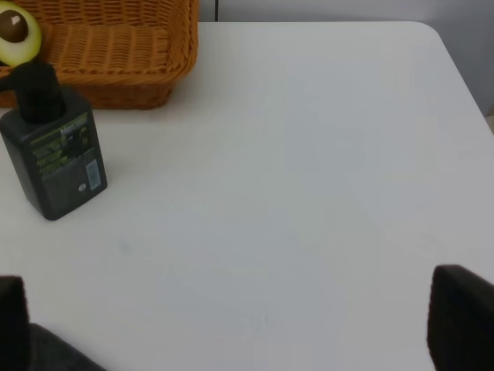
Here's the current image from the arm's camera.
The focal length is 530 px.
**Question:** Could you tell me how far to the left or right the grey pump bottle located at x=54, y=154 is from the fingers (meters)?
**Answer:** 0.123 meters to the left to line up with the grey pump bottle located at x=54, y=154.

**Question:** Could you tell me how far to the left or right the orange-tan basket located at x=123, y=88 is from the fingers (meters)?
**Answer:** 0.087 meters to the left to line up with the orange-tan basket located at x=123, y=88.

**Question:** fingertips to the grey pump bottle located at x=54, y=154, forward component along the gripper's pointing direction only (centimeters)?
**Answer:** Close to 28.1 centimeters.

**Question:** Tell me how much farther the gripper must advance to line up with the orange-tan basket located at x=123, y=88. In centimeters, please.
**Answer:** Roughly 40.3 centimeters ahead of the tips.

